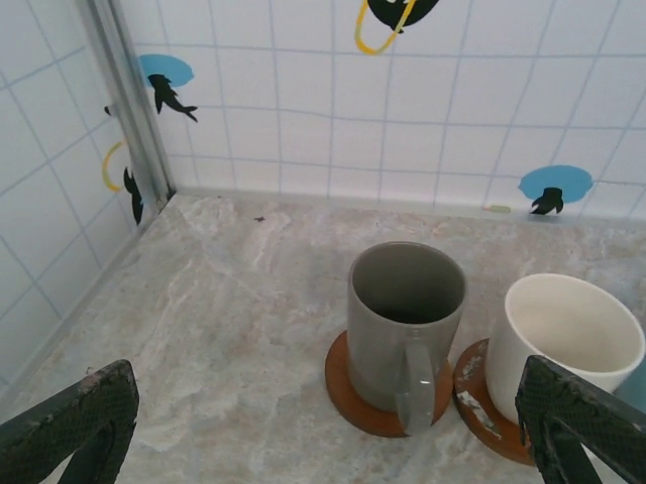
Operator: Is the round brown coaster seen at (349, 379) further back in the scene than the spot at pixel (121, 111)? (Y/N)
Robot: N
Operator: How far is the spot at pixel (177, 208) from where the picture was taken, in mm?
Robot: approx. 557 mm
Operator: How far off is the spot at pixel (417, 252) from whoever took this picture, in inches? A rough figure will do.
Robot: approx. 12 in
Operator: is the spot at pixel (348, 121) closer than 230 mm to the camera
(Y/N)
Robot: N
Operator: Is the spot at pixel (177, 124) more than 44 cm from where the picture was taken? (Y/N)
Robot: Y
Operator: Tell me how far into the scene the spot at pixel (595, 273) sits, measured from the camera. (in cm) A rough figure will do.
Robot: approx. 44 cm
